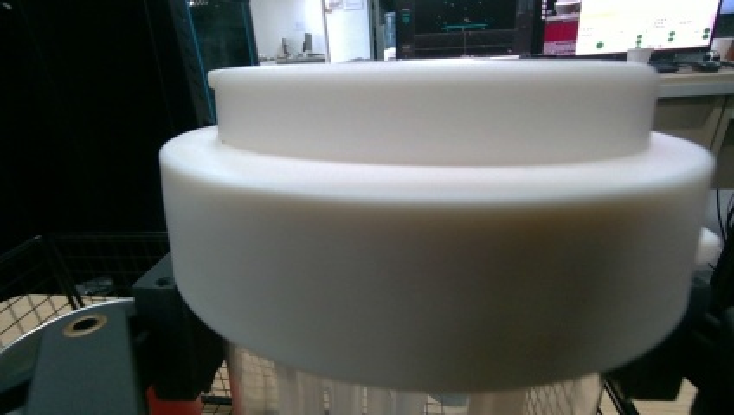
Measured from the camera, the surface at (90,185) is 124 centimetres away.
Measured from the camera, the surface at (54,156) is 119 centimetres away.
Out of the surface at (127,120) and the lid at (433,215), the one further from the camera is the surface at (127,120).
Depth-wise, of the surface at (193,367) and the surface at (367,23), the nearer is the surface at (193,367).
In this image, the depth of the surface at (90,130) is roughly 117 centimetres.
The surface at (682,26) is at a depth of 143 centimetres.
